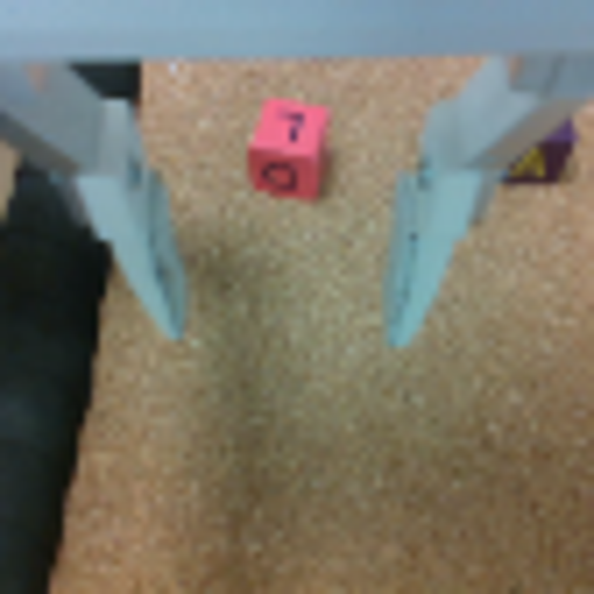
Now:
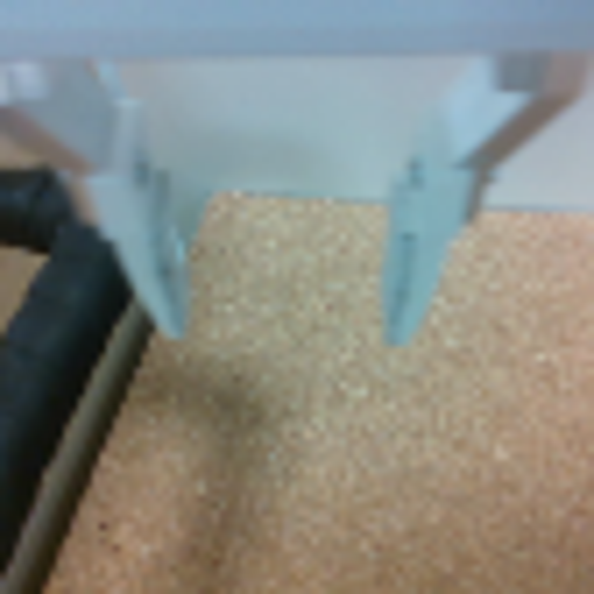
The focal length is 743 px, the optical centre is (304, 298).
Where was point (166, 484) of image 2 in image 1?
out of view
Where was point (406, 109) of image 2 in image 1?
out of view
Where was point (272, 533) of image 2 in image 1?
out of view
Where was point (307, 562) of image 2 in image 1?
out of view
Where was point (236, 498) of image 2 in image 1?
out of view
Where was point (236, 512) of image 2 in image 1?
out of view
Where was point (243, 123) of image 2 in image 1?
out of view
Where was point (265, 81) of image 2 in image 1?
out of view
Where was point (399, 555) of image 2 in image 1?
out of view
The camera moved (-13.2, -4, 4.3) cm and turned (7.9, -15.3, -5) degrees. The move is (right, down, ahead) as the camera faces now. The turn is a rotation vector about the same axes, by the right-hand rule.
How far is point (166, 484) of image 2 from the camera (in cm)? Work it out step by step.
Match in image 1: out of view, so can't triangulate
Estimated depth ≈ 37.1 cm
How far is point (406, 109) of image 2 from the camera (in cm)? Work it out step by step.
Match in image 1: out of view, so can't triangulate
Estimated depth ≈ 42.3 cm
